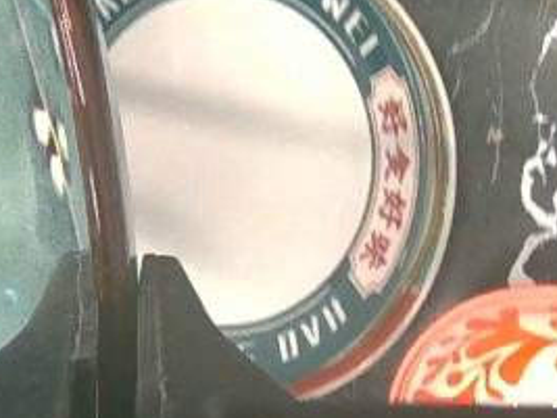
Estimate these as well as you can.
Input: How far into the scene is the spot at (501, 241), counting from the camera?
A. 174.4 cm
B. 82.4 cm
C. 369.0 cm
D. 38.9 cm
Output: D. 38.9 cm
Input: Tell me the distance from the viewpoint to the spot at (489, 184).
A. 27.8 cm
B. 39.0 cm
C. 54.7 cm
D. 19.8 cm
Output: B. 39.0 cm
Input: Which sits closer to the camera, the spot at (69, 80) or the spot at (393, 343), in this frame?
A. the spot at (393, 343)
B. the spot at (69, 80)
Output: B. the spot at (69, 80)
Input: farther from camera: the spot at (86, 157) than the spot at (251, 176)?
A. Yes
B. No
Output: B. No
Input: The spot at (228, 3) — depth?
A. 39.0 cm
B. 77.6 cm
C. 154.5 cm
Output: A. 39.0 cm
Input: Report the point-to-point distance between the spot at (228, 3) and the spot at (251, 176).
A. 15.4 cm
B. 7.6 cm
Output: B. 7.6 cm
